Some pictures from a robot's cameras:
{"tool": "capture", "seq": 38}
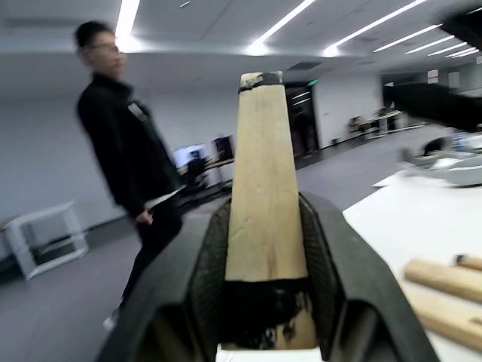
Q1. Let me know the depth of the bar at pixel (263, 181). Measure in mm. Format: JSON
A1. {"value_mm": 96}

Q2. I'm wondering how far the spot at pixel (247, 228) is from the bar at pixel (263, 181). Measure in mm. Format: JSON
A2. {"value_mm": 22}

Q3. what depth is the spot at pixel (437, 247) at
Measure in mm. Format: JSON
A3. {"value_mm": 422}

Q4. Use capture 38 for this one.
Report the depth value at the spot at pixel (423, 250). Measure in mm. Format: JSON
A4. {"value_mm": 424}

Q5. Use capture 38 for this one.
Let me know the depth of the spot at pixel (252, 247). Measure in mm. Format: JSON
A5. {"value_mm": 81}

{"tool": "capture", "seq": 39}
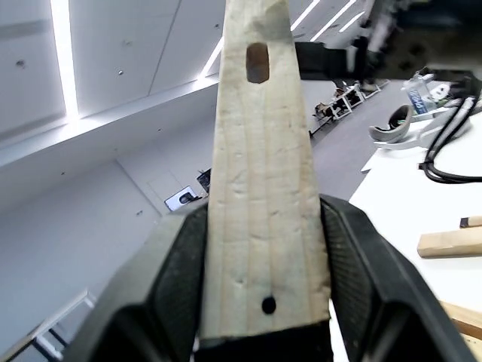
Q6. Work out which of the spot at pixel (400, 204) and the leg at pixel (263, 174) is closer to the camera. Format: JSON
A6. {"value": "leg at pixel (263, 174)"}

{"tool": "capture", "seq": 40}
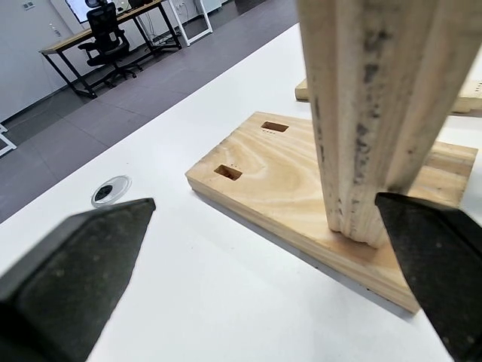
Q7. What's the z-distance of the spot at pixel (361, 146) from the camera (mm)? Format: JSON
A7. {"value_mm": 84}

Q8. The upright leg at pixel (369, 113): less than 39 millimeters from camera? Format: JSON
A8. {"value": false}

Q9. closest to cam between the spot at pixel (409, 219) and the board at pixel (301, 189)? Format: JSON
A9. {"value": "spot at pixel (409, 219)"}

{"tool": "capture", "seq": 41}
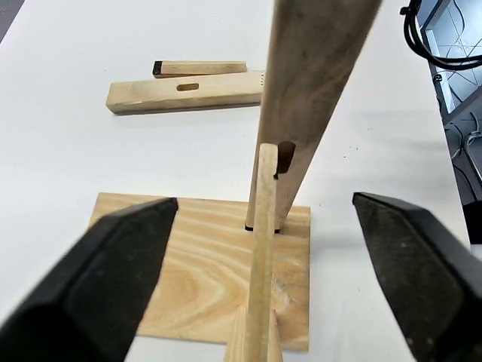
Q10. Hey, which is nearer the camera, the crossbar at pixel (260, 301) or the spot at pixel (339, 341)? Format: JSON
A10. {"value": "crossbar at pixel (260, 301)"}

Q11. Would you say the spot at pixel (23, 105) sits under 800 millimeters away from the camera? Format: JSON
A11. {"value": true}

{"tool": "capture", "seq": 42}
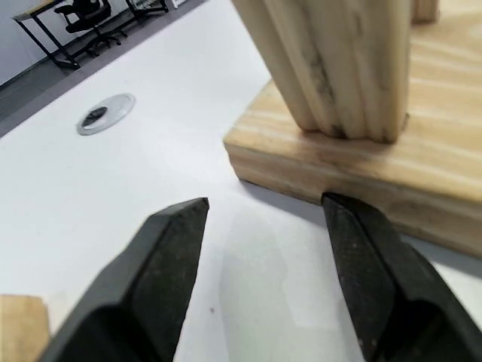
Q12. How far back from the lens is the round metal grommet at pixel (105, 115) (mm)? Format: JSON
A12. {"value_mm": 245}

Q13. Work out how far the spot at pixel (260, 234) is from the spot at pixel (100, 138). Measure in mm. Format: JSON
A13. {"value_mm": 199}

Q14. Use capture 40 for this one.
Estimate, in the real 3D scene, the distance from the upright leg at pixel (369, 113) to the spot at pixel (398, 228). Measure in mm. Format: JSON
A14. {"value_mm": 40}

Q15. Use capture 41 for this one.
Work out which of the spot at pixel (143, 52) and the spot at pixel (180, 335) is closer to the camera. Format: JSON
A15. {"value": "spot at pixel (180, 335)"}

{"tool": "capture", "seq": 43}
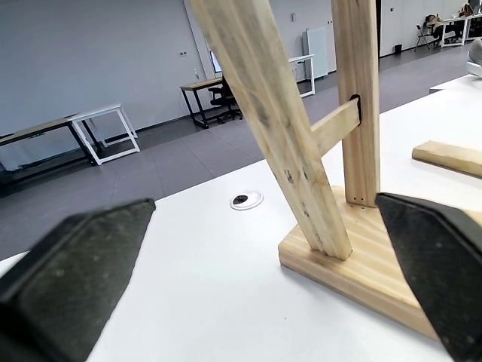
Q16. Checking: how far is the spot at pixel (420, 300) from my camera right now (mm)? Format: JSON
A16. {"value_mm": 71}

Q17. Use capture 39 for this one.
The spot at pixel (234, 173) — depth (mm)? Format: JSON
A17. {"value_mm": 86}

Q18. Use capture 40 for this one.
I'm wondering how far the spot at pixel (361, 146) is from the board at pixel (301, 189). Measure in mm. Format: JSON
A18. {"value_mm": 113}

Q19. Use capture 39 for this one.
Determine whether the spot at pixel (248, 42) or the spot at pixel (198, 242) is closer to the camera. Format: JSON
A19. {"value": "spot at pixel (198, 242)"}

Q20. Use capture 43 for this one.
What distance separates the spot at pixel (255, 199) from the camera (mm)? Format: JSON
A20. {"value_mm": 385}

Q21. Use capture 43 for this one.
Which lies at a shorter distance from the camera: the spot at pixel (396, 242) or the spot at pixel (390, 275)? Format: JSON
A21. {"value": "spot at pixel (396, 242)"}

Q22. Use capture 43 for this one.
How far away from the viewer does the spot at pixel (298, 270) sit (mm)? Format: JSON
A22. {"value_mm": 241}

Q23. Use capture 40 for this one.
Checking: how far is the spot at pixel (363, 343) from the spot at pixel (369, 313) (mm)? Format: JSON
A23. {"value_mm": 18}

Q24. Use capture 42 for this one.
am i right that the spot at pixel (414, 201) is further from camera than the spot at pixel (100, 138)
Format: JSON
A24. {"value": false}

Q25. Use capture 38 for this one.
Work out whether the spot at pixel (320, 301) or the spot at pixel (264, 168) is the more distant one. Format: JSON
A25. {"value": "spot at pixel (264, 168)"}

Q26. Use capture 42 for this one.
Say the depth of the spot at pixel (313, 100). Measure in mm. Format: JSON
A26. {"value_mm": 83}

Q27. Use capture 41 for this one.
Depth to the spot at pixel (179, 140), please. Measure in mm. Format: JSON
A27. {"value_mm": 298}

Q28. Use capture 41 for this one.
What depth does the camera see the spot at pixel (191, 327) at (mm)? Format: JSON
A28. {"value_mm": 207}

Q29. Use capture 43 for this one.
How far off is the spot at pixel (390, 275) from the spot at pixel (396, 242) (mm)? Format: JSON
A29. {"value_mm": 139}

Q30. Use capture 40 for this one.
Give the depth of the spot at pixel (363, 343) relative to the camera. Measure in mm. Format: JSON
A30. {"value_mm": 140}

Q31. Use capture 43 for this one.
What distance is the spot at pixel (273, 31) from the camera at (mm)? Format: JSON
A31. {"value_mm": 126}

